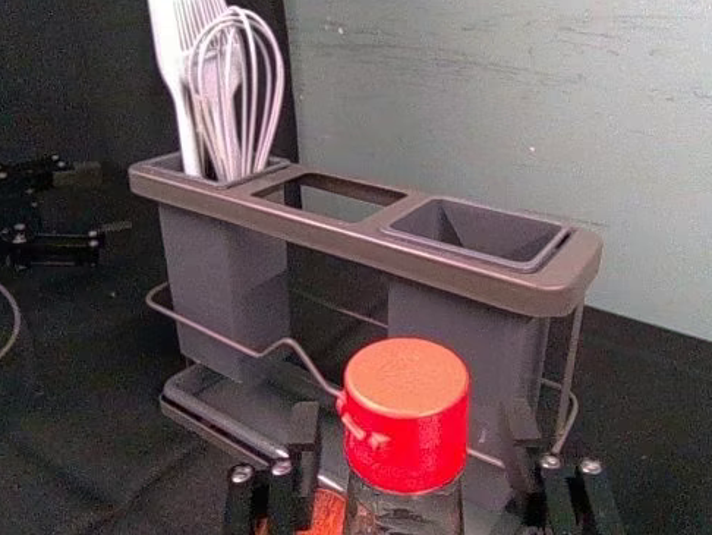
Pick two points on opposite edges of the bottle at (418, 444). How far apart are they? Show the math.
Actual size ≈ 2.8 cm
Edges: (345, 444), (466, 444)
Size in the image = 466 − 345 = 121 px
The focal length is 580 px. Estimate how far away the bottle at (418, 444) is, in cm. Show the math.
Depth = focal length × actual size ÷ size in the image = 580 × 2.8 ÷ 121 = 13.4 cm
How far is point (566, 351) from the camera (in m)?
0.438
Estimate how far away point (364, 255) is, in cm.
22.8
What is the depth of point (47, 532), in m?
0.283
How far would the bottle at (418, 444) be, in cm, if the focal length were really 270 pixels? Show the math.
Depth = focal length × actual size ÷ size in the image = 270 × 2.8 ÷ 121 = 6.2 cm
